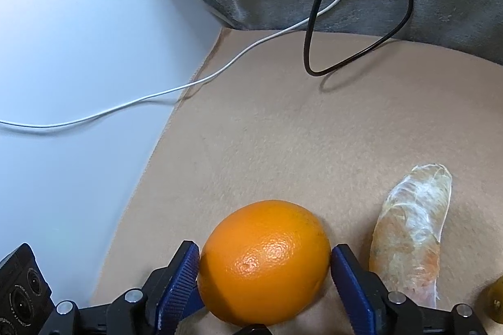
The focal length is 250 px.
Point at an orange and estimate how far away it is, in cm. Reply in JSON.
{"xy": [264, 263], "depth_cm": 10.1}
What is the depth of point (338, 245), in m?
0.108
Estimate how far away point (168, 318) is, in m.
0.070
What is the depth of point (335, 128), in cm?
16.4
